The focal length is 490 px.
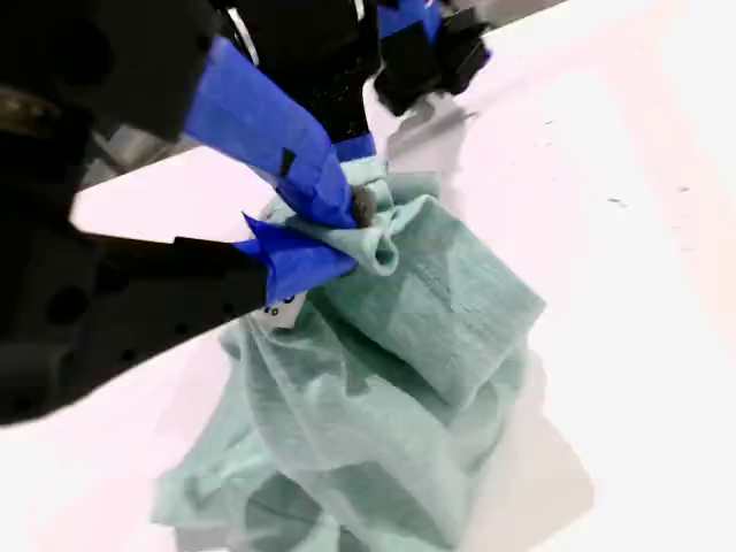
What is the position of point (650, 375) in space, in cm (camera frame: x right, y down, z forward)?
(7.8, 3.7, 15.4)

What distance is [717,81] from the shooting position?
0.196m

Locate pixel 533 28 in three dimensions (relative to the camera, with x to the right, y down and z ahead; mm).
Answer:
(73, -138, 266)

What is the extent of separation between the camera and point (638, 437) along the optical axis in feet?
0.482

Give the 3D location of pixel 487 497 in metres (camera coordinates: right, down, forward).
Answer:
(0.029, 0.080, 0.157)

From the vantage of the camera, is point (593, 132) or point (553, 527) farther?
point (593, 132)

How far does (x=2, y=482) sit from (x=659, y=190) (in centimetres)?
36.4

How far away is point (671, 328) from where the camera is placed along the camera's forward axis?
0.158 meters

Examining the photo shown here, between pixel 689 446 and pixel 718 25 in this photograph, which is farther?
pixel 718 25

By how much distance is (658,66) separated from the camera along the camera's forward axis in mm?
213

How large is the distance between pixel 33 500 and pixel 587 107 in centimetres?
34.2

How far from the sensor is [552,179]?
0.687ft

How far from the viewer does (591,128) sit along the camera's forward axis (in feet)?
0.699

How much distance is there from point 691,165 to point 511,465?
0.132 m

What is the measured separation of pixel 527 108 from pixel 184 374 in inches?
8.80

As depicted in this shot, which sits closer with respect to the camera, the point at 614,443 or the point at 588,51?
the point at 614,443

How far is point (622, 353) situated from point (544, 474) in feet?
0.158

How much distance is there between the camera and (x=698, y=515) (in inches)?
5.17

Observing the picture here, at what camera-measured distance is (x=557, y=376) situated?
16.7 centimetres

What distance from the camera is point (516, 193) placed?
0.215 meters
